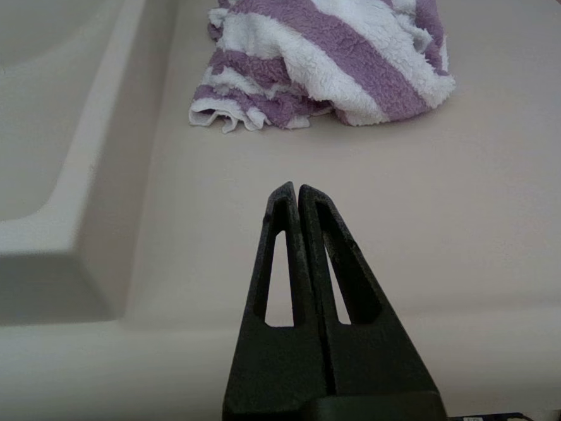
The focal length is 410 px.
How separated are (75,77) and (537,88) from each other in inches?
15.28

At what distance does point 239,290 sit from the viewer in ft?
0.672

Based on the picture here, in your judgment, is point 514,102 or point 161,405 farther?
point 514,102

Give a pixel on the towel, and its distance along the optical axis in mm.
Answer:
[330,53], 241 mm

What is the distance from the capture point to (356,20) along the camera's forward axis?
9.57 inches

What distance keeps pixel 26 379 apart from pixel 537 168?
309mm

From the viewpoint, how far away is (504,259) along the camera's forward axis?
221mm

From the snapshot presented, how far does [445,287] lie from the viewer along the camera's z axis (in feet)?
0.689

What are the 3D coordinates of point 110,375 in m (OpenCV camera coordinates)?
(-0.075, 0.073, 0.177)

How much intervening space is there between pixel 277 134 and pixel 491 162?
0.467 feet

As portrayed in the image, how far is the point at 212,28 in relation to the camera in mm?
360

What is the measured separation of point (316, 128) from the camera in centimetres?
28.7

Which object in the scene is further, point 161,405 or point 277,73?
point 277,73

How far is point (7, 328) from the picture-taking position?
0.186 metres

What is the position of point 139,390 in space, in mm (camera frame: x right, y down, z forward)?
(-61, 79, 175)

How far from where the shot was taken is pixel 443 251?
0.224 m

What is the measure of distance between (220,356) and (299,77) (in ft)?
0.538

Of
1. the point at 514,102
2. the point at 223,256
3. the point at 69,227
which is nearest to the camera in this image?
the point at 69,227
